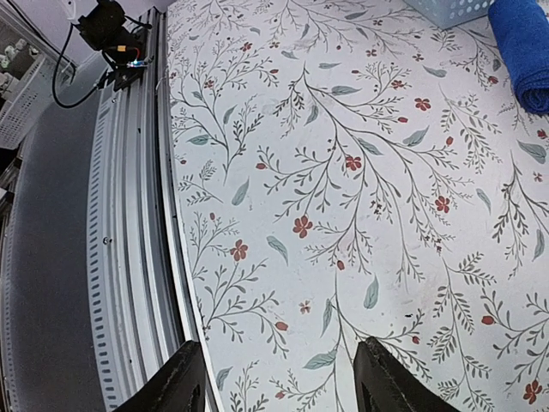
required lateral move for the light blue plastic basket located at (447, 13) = right
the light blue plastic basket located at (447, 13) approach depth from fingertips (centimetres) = 23.9
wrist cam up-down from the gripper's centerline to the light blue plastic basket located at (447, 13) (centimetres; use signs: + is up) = 17.7
